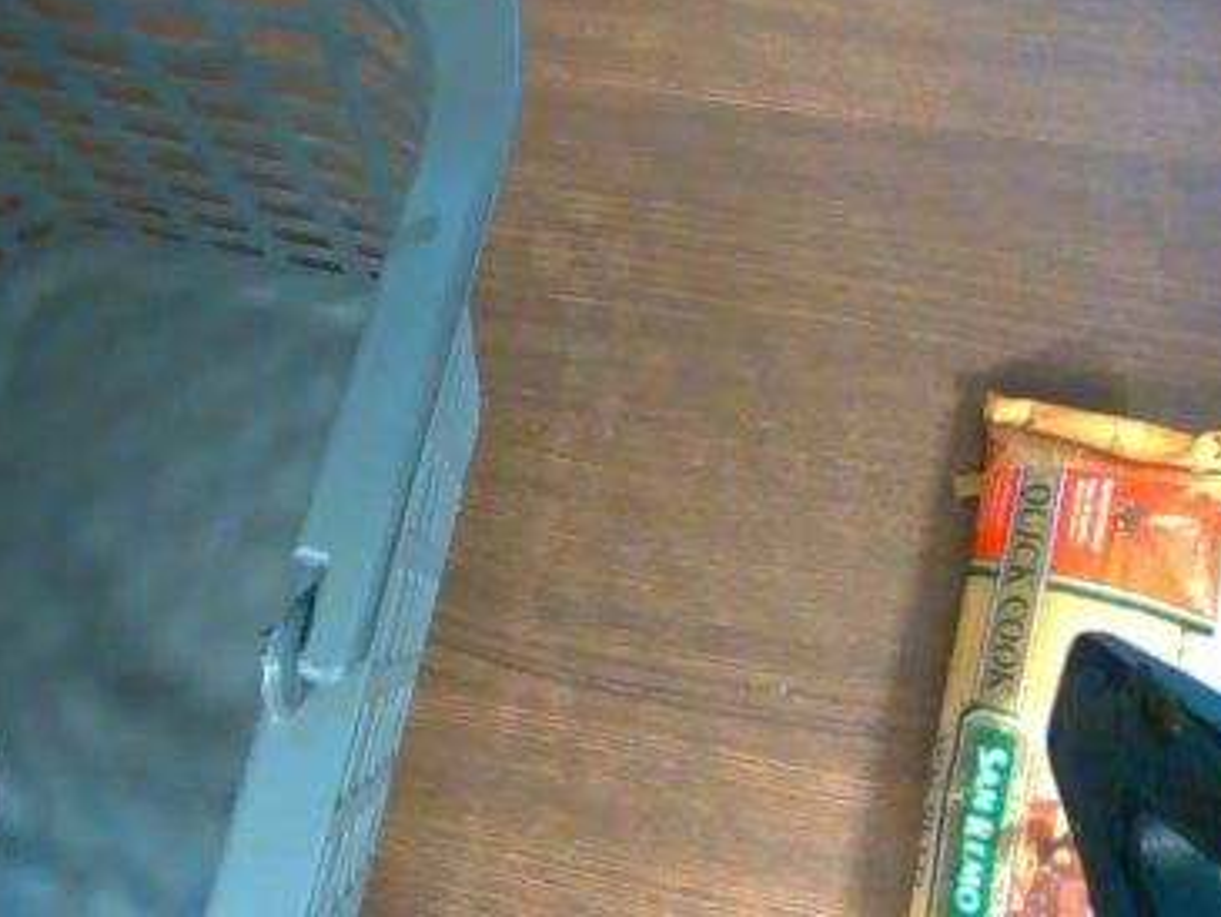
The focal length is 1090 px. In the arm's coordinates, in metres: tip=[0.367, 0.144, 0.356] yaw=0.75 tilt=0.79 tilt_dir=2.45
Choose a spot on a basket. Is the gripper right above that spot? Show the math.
Basket: pixel (28, 420)
Where the gripper would land: (632, 692)
Gap right in the image ≈ -0.260 m
Gap up in the image ≈ 0.110 m
Image right, in the arm's axes = (cos(yaw), sin(yaw)) = (cos(0.75), sin(0.75)) = (0.732, 0.682)
Image up, in the arm's axes = (-sin(yaw), cos(yaw)) = (-0.682, 0.732)
Move = gap right * image right + gap up * image up = -0.260 * (0.732, 0.682) + 0.110 * (-0.682, 0.732) = (-0.265, -0.097) m
New position = tip + move = (0.367, 0.144) + (-0.265, -0.097) = (0.102, 0.047) m
Distance to move = sqrt((-0.265)^2 + (-0.097)^2) = 0.282 m
Lined up (within 0.02 m)? 0.282 >= 0.02, so no
